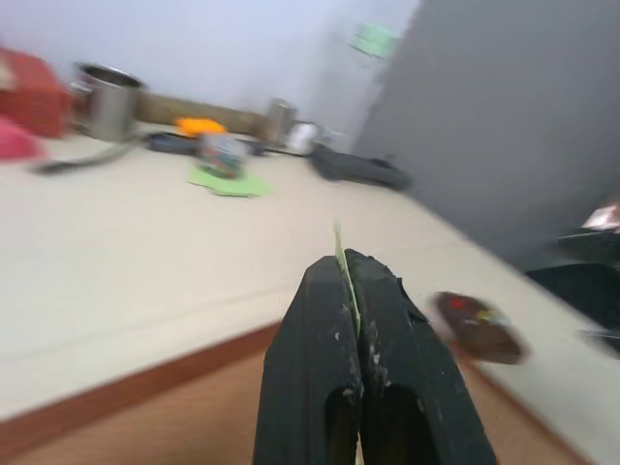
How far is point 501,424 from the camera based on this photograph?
0.285m

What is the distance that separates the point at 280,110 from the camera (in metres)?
0.690

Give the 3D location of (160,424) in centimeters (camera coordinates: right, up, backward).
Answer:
(-7.7, -9.8, -19.2)

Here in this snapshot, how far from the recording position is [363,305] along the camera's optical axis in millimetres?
71

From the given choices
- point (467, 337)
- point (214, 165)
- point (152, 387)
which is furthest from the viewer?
point (214, 165)

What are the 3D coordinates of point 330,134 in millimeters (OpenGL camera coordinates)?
(44, 212, -800)

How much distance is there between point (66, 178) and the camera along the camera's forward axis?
362 mm

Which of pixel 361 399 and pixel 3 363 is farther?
pixel 3 363

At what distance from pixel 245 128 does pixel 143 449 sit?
621 mm

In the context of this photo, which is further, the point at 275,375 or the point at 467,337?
the point at 467,337

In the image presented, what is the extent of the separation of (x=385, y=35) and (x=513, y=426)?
67.0 centimetres

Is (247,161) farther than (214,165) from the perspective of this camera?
Yes

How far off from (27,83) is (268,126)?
396mm

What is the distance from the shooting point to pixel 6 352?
7.85 inches

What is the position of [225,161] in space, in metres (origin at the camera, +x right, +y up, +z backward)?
(-0.113, 0.098, -0.507)

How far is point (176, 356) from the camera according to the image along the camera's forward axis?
235 mm

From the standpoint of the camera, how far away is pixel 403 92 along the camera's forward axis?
903mm

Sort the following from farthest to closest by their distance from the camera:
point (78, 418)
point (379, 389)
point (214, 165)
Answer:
1. point (214, 165)
2. point (78, 418)
3. point (379, 389)

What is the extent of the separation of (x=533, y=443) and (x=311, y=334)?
0.309m

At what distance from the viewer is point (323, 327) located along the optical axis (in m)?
0.064

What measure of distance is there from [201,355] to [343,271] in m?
0.184

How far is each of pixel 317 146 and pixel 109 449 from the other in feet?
2.045

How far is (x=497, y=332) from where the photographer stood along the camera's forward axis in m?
0.397
